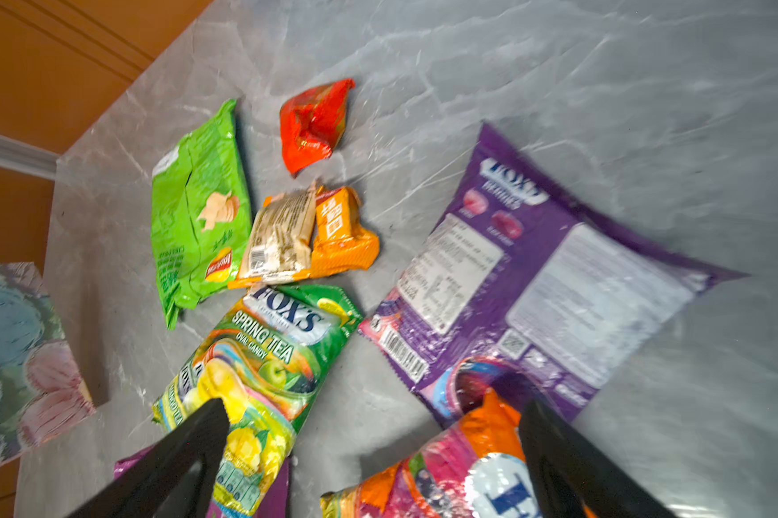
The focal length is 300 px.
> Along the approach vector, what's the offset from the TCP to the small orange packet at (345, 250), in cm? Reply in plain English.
Measured along the approach axis, the fingertips are short of the small orange packet at (345, 250) by 15.4 cm.
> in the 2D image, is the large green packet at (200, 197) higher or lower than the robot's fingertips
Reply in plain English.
In the 2D image, the large green packet at (200, 197) appears higher than the robot's fingertips.
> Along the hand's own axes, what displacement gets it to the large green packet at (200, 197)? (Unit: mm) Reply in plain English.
In gripper coordinates, the offset from the fingertips to the large green packet at (200, 197) is 196 mm to the left, 24 mm down and 274 mm forward.
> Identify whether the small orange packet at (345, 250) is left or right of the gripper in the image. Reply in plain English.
In this image, the small orange packet at (345, 250) sits on the gripper's left.
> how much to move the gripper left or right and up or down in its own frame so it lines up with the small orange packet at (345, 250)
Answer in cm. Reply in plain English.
The alignment correction needed for the small orange packet at (345, 250) in the gripper's frame is 2.0 cm to the left and 2.7 cm down.
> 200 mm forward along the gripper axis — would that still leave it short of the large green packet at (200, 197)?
Yes.
